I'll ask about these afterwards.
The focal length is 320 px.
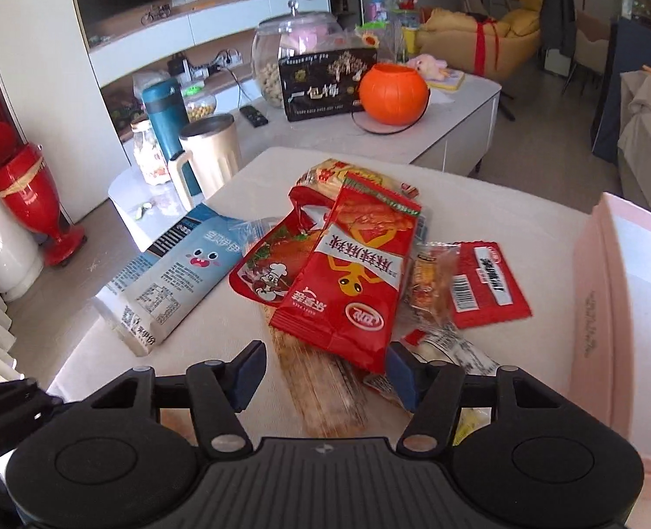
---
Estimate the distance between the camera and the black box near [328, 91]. The depth is 27.0 inches.
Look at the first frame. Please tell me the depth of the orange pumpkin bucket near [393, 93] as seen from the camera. That's 22.9 inches.
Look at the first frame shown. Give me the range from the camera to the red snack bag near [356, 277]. I'd estimate 7.0 inches.
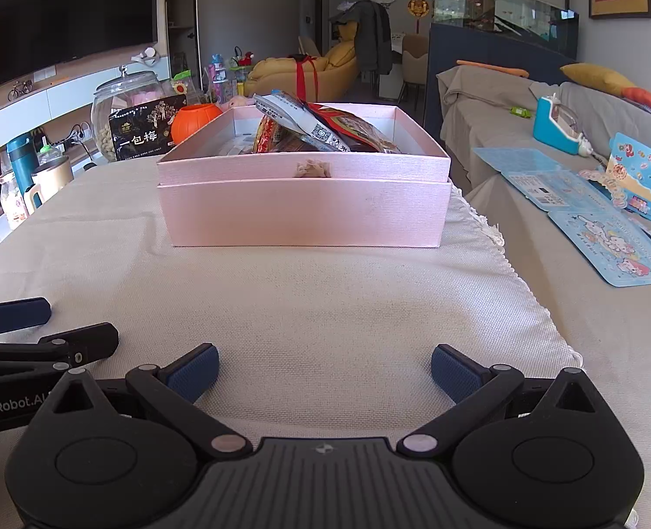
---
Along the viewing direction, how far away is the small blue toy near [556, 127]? I'd say 30.3 inches.
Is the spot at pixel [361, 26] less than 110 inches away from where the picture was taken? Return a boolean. True
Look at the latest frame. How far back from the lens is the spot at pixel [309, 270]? Approximately 8.0 inches.
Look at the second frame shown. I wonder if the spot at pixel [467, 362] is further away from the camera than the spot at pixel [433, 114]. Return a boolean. False
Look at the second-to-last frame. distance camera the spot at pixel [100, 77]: I'd estimate 42.9 inches.
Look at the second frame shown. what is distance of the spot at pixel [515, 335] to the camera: About 6.0 inches.
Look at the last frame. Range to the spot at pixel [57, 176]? Estimated at 16.9 inches.
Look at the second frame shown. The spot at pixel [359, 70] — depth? The spot at pixel [359, 70] sits about 71.9 inches away.
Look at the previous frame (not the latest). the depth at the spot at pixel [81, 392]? Somewhere near 7.1 inches.
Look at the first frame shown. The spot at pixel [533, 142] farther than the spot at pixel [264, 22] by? It's 29.2 inches deeper.
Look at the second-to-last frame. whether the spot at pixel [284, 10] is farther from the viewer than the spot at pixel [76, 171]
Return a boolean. True
